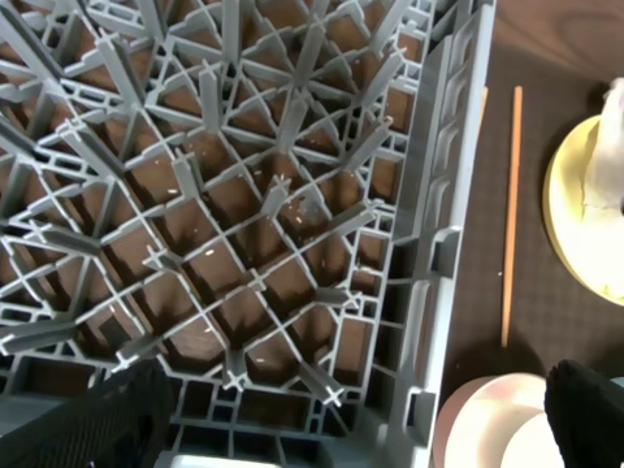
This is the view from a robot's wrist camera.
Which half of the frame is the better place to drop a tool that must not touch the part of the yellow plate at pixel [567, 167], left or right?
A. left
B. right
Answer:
A
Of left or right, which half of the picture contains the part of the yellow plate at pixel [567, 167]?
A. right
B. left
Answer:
A
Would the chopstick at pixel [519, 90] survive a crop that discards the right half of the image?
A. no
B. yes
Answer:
A
